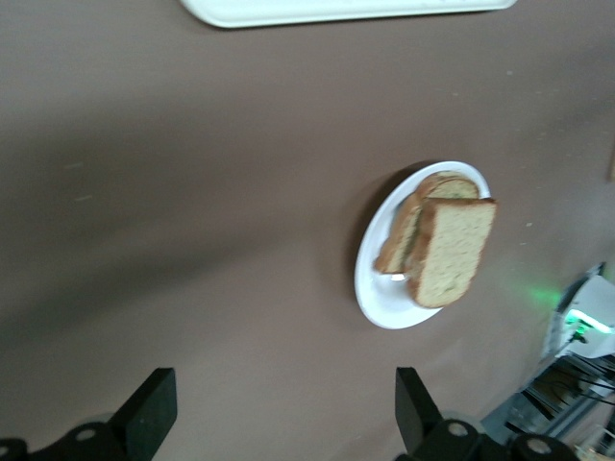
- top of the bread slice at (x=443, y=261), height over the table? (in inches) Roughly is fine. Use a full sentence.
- The top of the bread slice at (x=443, y=261) is 2 inches above the table.
